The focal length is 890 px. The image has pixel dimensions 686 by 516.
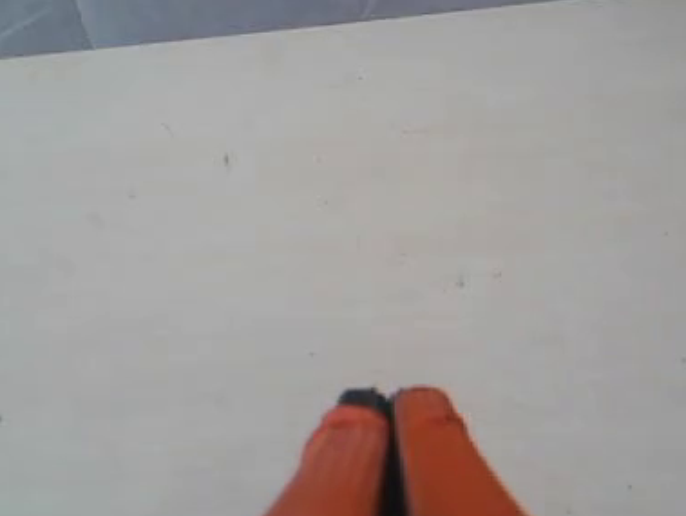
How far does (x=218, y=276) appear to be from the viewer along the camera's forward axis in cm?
44.9

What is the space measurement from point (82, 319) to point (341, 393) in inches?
5.47

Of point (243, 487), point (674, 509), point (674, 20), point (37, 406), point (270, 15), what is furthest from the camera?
point (270, 15)

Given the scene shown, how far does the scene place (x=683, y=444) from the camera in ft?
1.099

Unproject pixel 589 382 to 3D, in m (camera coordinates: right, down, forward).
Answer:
(0.101, 0.051, 0.364)

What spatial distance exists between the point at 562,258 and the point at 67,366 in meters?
0.234

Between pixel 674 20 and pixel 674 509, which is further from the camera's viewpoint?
pixel 674 20

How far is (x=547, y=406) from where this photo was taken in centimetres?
35.8

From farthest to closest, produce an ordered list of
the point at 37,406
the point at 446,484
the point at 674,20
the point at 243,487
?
the point at 674,20 > the point at 37,406 > the point at 243,487 > the point at 446,484

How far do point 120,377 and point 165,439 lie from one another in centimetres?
4.6

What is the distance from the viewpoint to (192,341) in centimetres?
41.5

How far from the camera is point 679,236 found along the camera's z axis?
428 mm

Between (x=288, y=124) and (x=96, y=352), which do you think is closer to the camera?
(x=96, y=352)

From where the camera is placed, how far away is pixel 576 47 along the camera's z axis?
59.5cm

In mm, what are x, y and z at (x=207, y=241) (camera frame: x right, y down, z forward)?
(-71, -9, 474)

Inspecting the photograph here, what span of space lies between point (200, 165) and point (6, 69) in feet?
0.761

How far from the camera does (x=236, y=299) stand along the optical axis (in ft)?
1.424

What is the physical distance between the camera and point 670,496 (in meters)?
0.319

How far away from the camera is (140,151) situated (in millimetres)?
556

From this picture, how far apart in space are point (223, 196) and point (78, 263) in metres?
0.085

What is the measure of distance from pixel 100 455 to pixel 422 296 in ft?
0.507

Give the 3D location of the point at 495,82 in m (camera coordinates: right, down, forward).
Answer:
(0.099, -0.115, 0.572)

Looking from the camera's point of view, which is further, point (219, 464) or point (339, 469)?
point (219, 464)
